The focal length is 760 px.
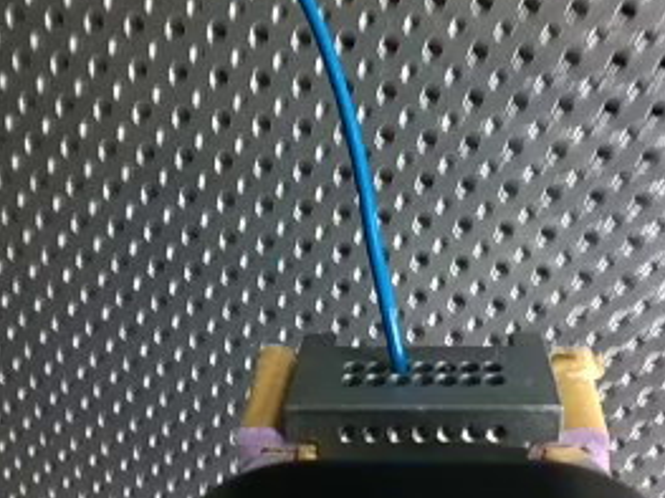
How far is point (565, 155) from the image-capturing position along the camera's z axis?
0.339 meters

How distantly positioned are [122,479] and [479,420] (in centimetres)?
41.4

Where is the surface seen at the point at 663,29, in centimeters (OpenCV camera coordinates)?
(13.8, -9.2, 30.8)

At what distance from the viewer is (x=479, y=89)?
337 mm

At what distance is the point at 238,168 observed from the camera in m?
0.381

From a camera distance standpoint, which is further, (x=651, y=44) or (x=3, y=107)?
(x=3, y=107)

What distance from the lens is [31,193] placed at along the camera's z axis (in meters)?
0.416

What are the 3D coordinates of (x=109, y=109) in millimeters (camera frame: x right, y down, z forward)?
(-108, -68, 391)

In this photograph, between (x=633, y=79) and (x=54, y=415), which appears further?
(x=54, y=415)

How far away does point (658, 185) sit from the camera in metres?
0.333

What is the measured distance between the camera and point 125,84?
0.380m

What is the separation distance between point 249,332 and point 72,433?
0.138m

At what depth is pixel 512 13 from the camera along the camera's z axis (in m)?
0.322

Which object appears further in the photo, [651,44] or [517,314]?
[517,314]

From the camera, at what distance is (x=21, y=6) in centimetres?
37.8

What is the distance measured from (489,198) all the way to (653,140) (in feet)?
0.255

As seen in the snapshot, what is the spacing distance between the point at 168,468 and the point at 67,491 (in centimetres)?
7.4
